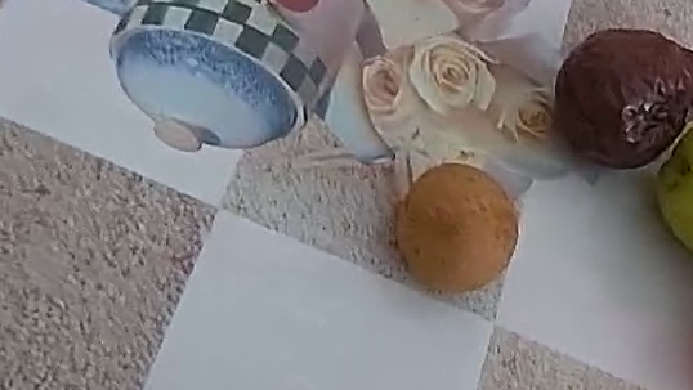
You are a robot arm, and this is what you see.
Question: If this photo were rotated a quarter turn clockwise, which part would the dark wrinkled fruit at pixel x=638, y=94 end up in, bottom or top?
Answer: Bottom.

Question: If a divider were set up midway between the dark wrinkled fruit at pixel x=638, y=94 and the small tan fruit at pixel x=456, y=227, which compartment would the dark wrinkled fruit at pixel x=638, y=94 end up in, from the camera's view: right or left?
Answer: Right.

